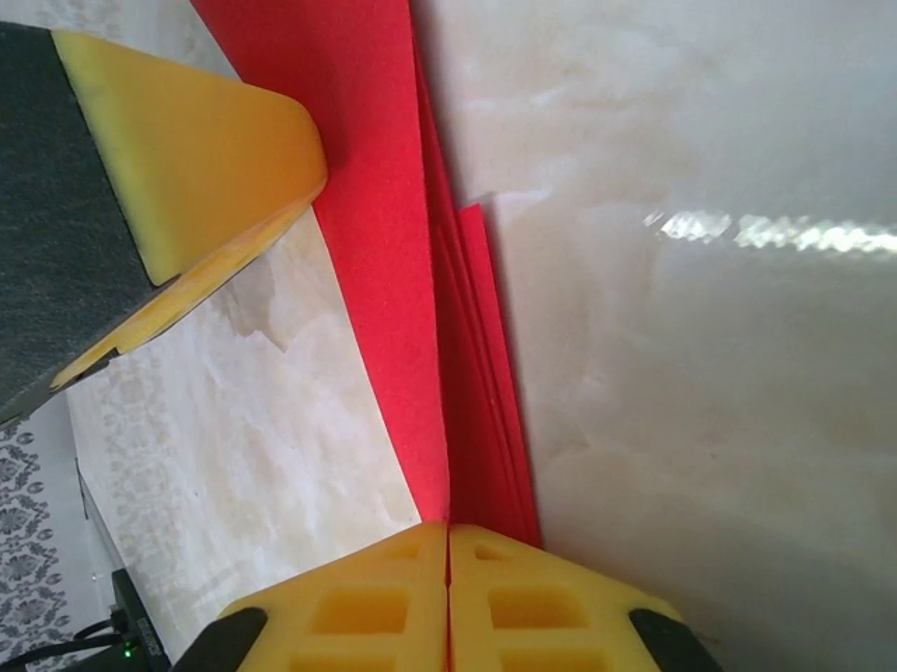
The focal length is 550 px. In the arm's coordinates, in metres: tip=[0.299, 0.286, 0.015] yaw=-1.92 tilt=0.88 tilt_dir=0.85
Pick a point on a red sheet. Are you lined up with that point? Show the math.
Red sheet: at (412, 269)
Going straight down, the gripper lands at: (482, 535)
Gap right in the picture ≈ -0.012 m
Gap up in the picture ≈ 0.047 m
Picture right, in the arm's axes = (cos(yaw), sin(yaw)) = (cos(-1.92), sin(-1.92)) = (-0.342, -0.940)
Picture up, in the arm's axes = (-sin(yaw), cos(yaw)) = (0.940, -0.342)
Move = gap right * picture right + gap up * picture up = -0.012 * (-0.342, -0.940) + 0.047 * (0.940, -0.342) = (0.048, -0.005) m
New position = tip + move = (0.299, 0.286) + (0.048, -0.005) = (0.347, 0.281) m
Distance to move = sqrt(0.048^2 + (-0.005)^2) = 0.048 m
Lined up (within 0.02 m)? 0.048 >= 0.02, so no
